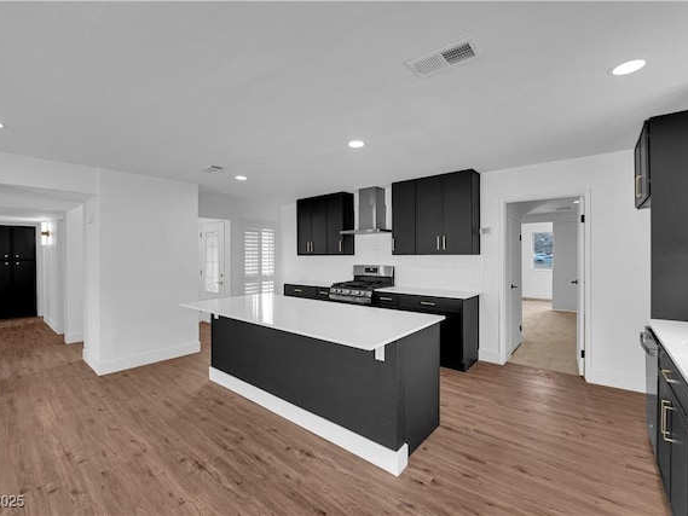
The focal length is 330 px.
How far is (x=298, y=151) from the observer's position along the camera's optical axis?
3.30 metres

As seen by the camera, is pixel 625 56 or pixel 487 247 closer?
pixel 625 56

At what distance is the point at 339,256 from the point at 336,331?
12.3 feet

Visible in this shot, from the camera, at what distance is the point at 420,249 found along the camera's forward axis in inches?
177

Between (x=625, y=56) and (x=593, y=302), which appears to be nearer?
(x=625, y=56)

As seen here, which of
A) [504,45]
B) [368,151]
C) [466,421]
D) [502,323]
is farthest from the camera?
[502,323]

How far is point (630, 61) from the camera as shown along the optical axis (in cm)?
175

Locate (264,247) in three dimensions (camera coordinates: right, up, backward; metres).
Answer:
(-1.64, 0.23, -6.78)

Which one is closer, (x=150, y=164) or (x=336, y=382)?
(x=336, y=382)

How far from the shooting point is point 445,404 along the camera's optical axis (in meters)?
3.07

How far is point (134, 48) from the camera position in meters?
1.63

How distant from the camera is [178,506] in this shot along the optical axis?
185 cm

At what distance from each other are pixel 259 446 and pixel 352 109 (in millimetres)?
2537

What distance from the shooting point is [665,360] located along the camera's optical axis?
180cm

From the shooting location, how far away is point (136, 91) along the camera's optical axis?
2.04 m

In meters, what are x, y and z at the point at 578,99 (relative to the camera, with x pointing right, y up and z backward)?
(1.57, 1.06, -2.20)

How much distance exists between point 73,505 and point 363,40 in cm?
295

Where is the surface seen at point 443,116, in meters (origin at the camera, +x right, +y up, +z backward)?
(0.74, 1.06, -2.46)

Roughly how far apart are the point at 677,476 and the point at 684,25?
6.81 feet

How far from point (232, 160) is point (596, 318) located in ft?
14.0

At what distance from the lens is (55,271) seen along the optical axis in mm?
6254

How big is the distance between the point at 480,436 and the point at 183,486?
209cm

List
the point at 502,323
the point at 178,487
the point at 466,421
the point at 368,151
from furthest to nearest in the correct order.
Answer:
the point at 502,323 → the point at 368,151 → the point at 466,421 → the point at 178,487
